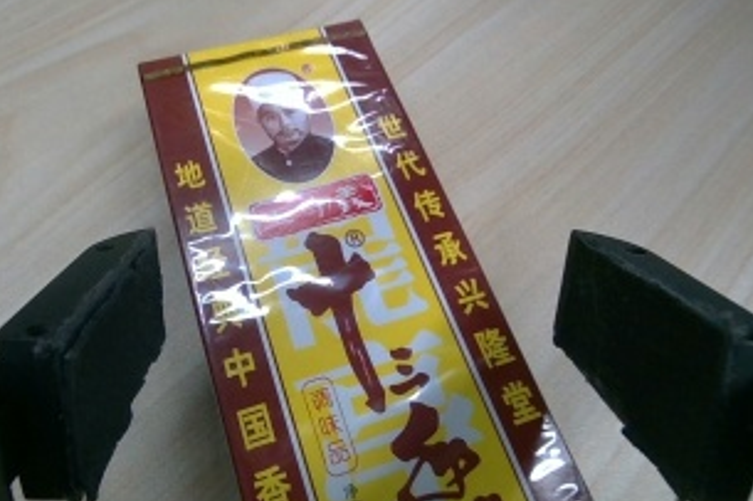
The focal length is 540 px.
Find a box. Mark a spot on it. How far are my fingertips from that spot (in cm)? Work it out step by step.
Where the fingertips would meet: at (359, 262), depth: about 11.4 cm
Box: at (391, 428), depth: about 9.7 cm
Ahead = object depth - fingertip depth = 9.7 - 11.4 = -1.7 cm
Right of the fingertips: about 0.4 cm
Down from the fingertips: about 2.9 cm
Total distance = sqrt(ahead^2 + right^2 + down^2) = sqrt((-1.7)^2 + 0.4^2 + 2.9^2) = 3.4 cm
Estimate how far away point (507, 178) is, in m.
0.152
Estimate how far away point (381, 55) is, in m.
0.169
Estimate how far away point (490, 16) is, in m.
0.180
